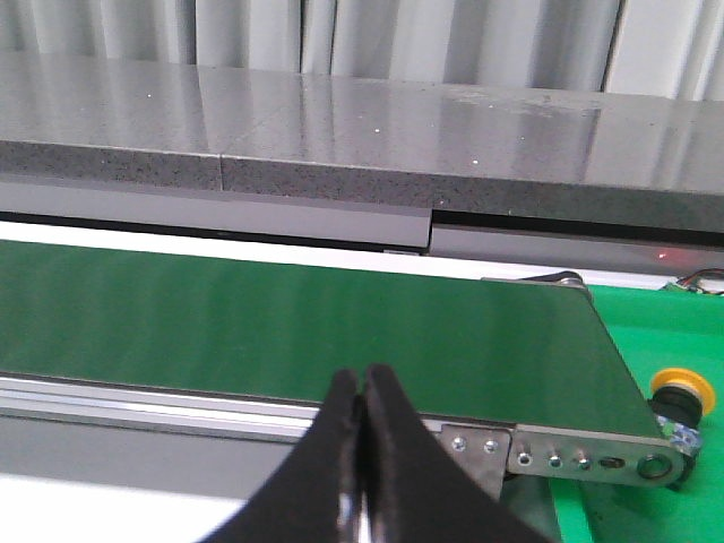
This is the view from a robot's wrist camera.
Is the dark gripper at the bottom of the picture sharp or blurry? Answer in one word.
Blurry
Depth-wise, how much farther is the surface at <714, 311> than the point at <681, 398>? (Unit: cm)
12.1
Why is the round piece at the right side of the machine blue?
It's yellow-orange, not blue.
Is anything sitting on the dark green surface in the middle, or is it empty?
The part of the dark green surface in view is empty.
